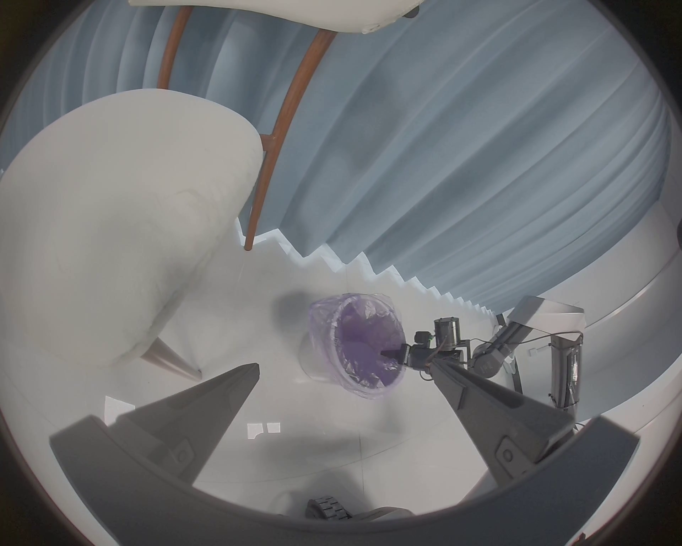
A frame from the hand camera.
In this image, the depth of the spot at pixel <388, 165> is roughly 18.5 in.
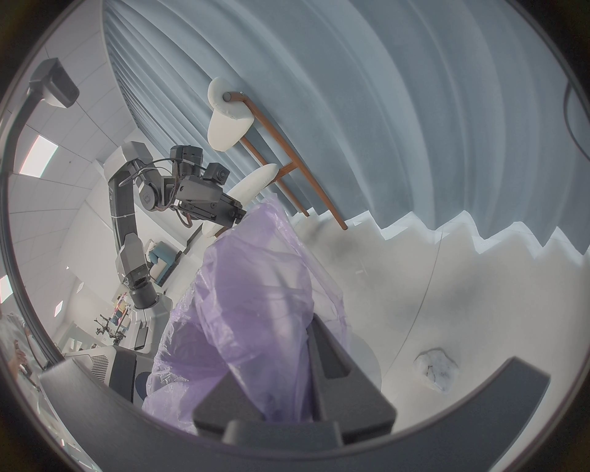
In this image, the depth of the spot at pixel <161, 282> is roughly 100.2 in.
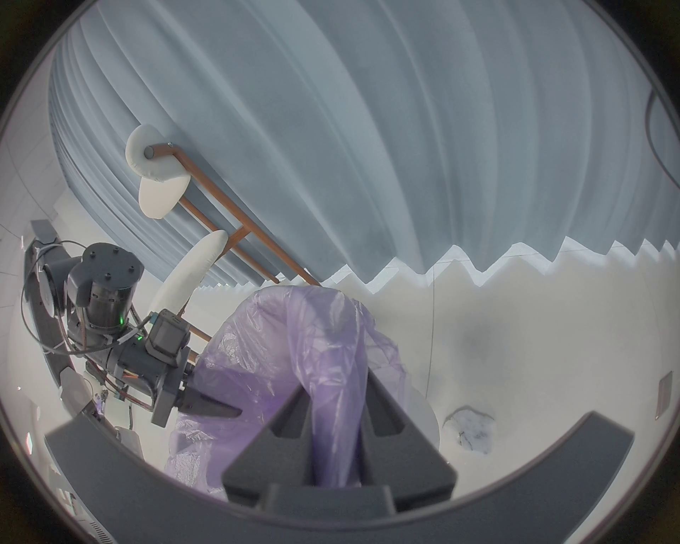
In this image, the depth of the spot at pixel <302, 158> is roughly 13.1 in.
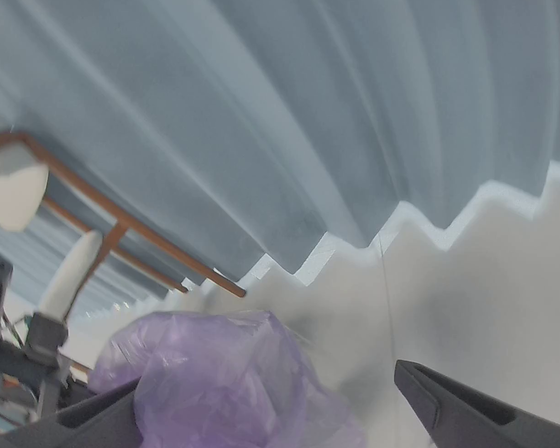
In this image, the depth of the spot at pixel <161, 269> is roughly 31.5 in.
